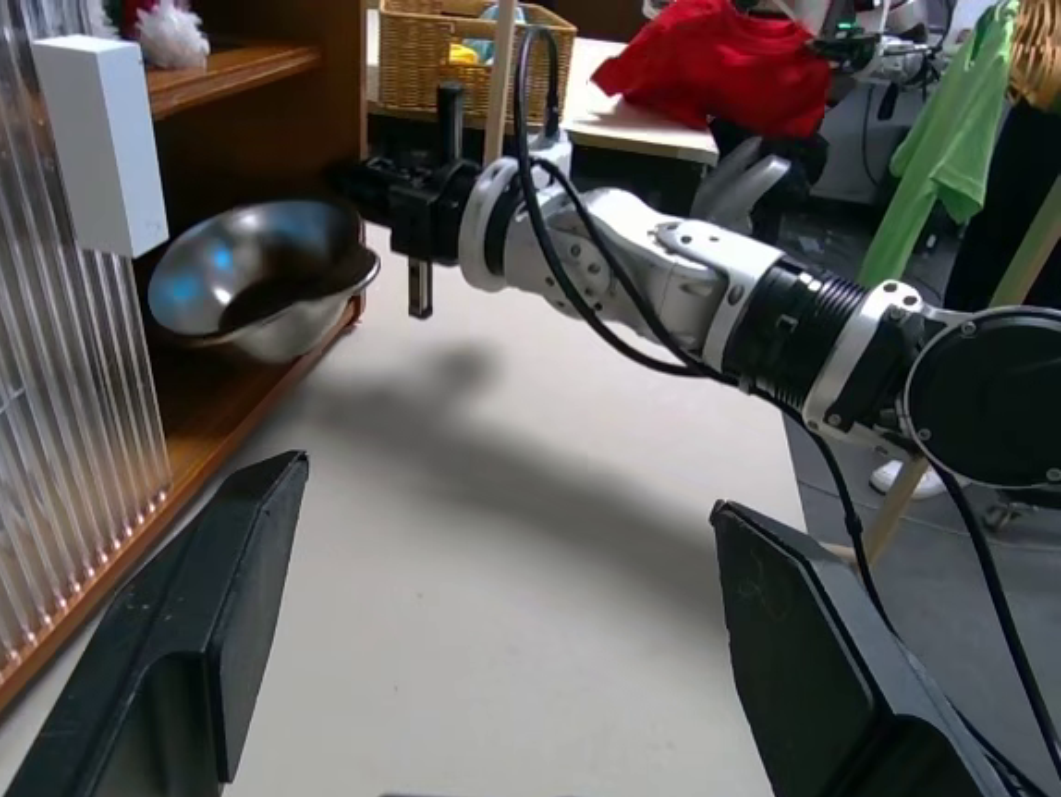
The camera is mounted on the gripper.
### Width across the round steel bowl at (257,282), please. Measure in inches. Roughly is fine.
4

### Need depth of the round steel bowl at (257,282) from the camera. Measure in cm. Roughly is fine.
40

